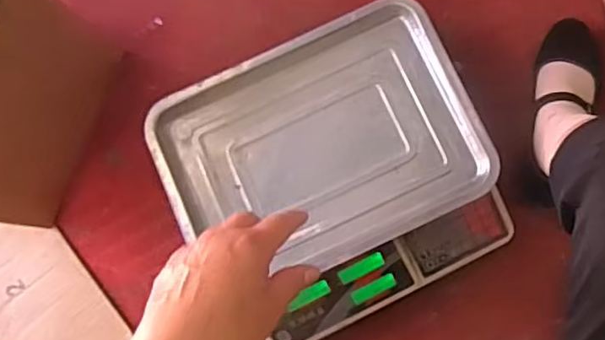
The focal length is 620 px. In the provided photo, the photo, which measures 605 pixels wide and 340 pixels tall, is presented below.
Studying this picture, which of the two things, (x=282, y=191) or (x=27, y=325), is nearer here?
(x=282, y=191)

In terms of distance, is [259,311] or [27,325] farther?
[27,325]

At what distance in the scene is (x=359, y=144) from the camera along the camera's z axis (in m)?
0.713

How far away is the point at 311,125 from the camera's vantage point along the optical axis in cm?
72.8

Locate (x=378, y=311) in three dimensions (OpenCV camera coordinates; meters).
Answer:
(0.096, 0.176, 0.756)

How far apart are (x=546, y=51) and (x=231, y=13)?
43.6 cm

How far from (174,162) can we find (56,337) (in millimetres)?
307

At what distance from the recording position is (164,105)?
0.743 m

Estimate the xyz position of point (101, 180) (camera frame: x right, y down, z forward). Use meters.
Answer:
(-0.257, 0.015, 0.885)

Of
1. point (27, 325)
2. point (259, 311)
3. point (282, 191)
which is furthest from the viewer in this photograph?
point (27, 325)

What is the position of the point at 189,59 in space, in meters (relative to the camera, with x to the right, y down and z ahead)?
(-0.147, -0.151, 0.900)

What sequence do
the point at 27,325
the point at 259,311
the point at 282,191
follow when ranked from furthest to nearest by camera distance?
1. the point at 27,325
2. the point at 282,191
3. the point at 259,311

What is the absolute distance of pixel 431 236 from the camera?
714 mm

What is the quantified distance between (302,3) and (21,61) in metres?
0.351

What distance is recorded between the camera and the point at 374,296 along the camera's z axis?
74.0 cm

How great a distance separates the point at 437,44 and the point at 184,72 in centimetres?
37.2

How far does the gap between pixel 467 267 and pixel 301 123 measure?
26.9cm

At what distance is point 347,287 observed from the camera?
726mm

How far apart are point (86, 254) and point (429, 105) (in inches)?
19.50

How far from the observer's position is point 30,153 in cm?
80.4

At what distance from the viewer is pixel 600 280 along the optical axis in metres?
0.357

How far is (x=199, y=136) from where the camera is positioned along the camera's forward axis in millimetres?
752
